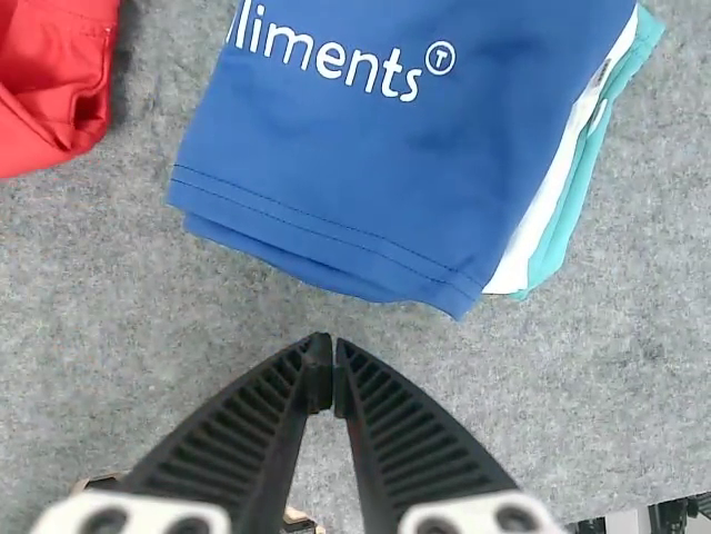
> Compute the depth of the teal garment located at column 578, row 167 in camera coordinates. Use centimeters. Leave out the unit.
23.5
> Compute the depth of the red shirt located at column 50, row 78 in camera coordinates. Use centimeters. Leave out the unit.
21.0
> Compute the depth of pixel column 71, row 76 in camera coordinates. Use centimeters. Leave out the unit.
21.2
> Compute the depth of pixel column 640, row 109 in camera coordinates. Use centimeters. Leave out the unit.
27.0
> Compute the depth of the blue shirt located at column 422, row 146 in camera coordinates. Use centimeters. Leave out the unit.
20.4
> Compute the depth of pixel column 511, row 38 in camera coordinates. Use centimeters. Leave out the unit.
19.4
